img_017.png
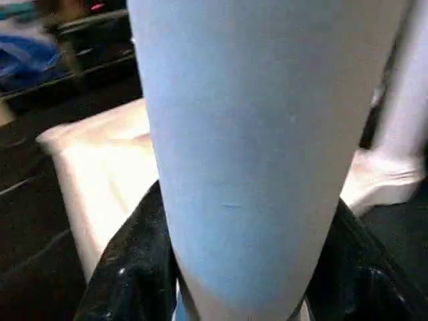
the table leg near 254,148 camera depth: 5.1cm
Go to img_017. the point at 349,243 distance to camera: 6.8cm
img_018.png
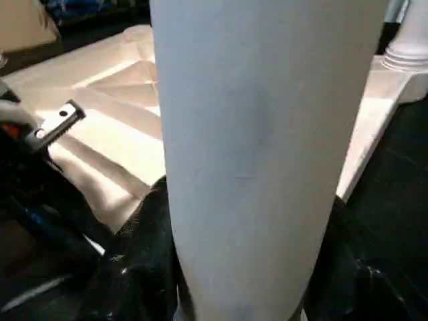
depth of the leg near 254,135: 4.9cm
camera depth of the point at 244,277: 6.7cm
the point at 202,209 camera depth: 6.0cm
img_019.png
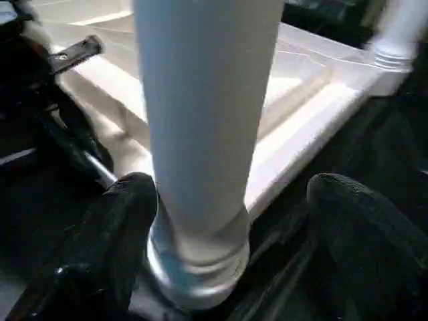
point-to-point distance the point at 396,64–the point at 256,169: 24.7cm
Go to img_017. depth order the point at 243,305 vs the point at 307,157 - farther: The point at 243,305
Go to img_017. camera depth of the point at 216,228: 6.2cm
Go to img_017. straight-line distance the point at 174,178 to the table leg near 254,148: 2.0cm
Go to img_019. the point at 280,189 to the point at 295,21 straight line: 45.9cm
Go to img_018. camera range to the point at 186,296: 7.7cm
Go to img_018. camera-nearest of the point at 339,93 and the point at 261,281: The point at 339,93
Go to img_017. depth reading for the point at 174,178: 6.0cm
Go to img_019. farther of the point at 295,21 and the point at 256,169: The point at 295,21
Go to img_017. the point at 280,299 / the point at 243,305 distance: 1.1cm
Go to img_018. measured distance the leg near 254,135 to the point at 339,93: 1.7cm
